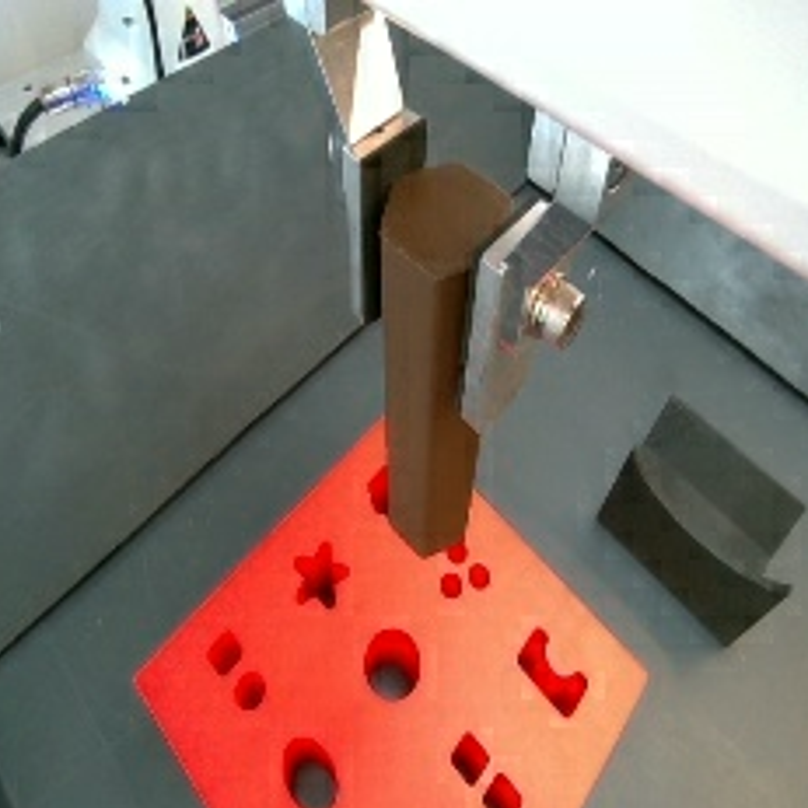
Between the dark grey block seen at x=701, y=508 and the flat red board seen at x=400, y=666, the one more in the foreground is the flat red board.
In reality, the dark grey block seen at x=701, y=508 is 14.8 centimetres wide.
